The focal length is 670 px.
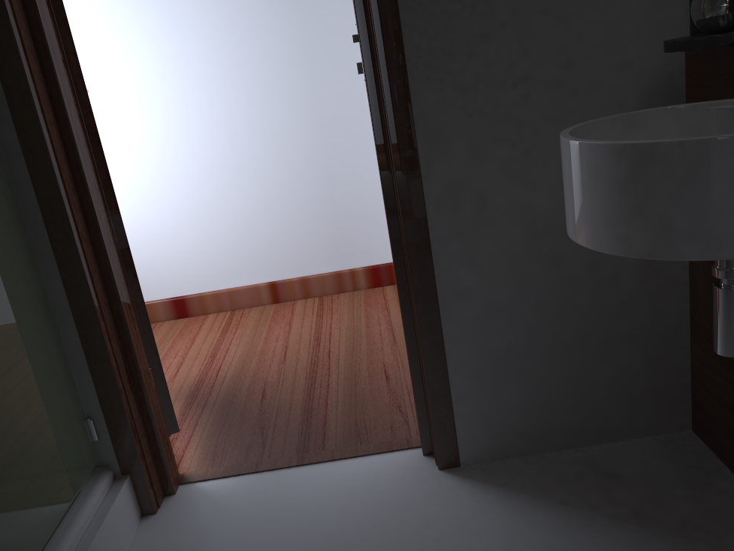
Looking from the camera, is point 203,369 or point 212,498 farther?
point 203,369

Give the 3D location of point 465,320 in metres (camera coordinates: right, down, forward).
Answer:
(0.24, 0.11, 1.62)

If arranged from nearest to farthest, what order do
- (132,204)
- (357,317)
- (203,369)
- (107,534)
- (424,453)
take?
(107,534)
(424,453)
(203,369)
(357,317)
(132,204)

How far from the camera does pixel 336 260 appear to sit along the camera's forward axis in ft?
10.5

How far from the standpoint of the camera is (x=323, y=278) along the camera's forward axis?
321cm

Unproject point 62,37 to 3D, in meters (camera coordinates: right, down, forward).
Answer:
(-0.71, -0.56, 1.56)

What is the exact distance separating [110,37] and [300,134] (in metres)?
0.91

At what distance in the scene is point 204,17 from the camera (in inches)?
113

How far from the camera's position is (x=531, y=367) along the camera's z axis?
1662 mm

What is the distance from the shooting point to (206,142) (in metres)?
3.03

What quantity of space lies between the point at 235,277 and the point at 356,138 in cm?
88

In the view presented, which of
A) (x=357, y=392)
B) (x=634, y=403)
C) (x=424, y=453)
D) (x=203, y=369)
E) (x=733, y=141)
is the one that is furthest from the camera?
(x=203, y=369)

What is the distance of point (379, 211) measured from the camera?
3.15 metres

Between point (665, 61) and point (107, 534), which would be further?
point (107, 534)

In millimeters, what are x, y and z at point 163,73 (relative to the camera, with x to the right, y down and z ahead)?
(-899, -892, 2938)

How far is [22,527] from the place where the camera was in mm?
1325

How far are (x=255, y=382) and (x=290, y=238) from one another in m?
0.94

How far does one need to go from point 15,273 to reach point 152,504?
2.31 feet

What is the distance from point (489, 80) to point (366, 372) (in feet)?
3.98

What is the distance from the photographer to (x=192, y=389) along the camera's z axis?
2.45m

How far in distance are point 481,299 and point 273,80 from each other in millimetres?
1780

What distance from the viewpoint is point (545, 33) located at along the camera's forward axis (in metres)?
1.43
